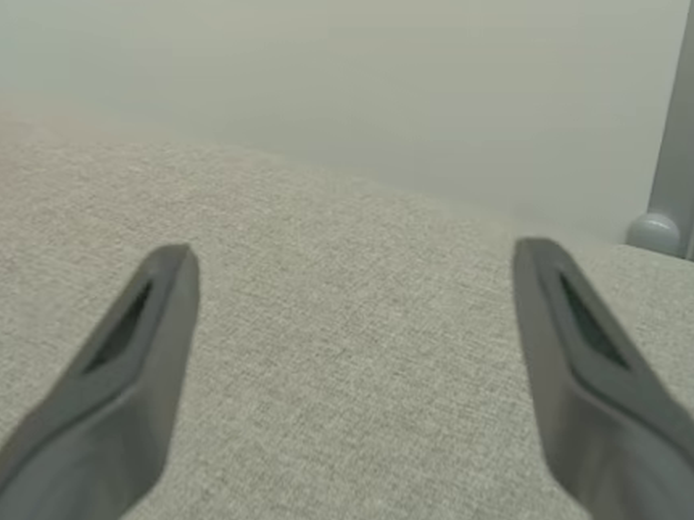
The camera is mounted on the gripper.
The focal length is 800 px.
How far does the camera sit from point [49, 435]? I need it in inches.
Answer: 3.2 inches.
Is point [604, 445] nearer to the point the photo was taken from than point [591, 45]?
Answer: Yes.
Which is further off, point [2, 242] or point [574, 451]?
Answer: Point [2, 242].
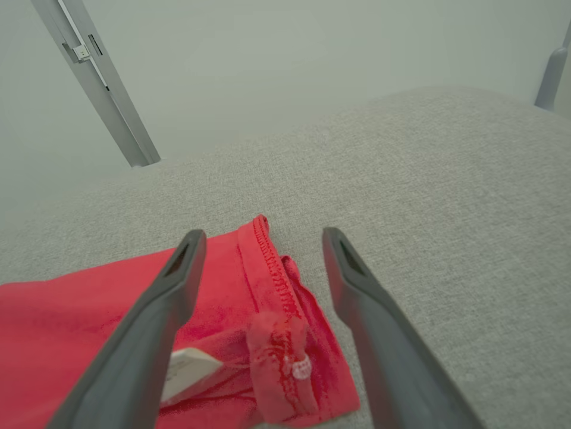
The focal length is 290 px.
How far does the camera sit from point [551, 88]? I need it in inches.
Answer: 29.4 inches.
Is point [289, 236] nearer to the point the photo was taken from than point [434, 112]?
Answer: Yes.
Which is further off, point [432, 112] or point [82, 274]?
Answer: Point [432, 112].
